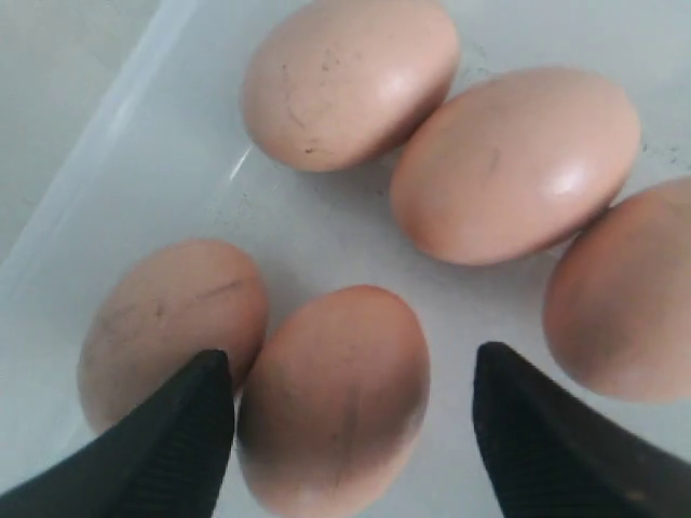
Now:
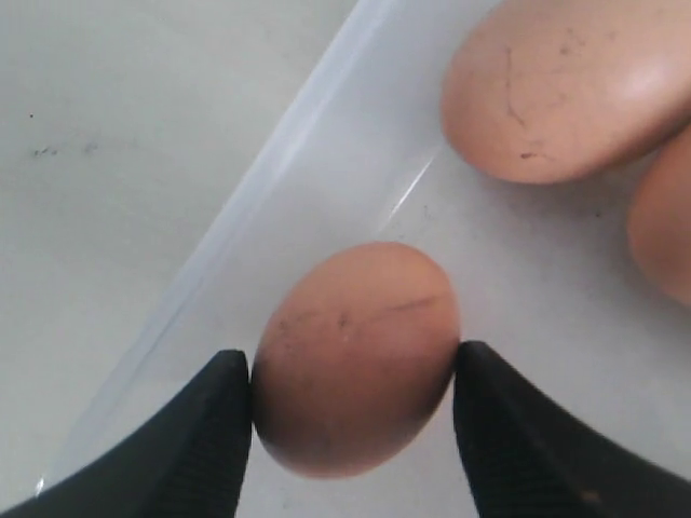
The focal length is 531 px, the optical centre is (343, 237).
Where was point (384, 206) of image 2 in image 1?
[208, 199]
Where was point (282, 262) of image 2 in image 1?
[115, 260]
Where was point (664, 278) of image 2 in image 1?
[413, 239]
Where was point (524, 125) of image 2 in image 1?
[303, 127]
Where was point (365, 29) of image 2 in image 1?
[173, 36]
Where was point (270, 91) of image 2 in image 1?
[84, 96]
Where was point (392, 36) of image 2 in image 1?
[199, 42]
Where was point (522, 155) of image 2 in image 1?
[306, 151]
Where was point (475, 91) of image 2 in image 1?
[263, 99]
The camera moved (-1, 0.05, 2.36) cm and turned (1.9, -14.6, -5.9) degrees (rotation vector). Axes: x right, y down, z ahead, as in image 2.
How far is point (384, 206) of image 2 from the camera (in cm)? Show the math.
In image 1: (208, 199)
Lens distortion: small
With the camera's turn undone = (208, 199) rotated by (-1.9, 14.6, 5.9) degrees = (350, 211)
Parallax in x = 350 - 384 = -34 px
Pixels from centre = 350 - 343 = 7 px
Depth = (focal length * move right - pixels from centre * move ahead) / parallax = (531 * (-1) - 7 * 2.36) / (-34) = (-531 - 16.52) / (-34) = -547.52 / (-34) = 16.1 cm
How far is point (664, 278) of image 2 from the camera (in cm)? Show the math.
In image 1: (413, 239)
Lens distortion: small
With the camera's turn undone = (413, 239) rotated by (-1.9, 14.6, 5.9) degrees = (557, 272)
Parallax in x = 557 - 664 = -107 px
Pixels from centre = 557 - 343 = 214 px
Depth = (focal length * move right - pixels from centre * move ahead) / parallax = (531 * (-1) - 214 * 2.36) / (-107) = (-531 - 505.04) / (-107) = -1036.04 / (-107) = 9.7 cm
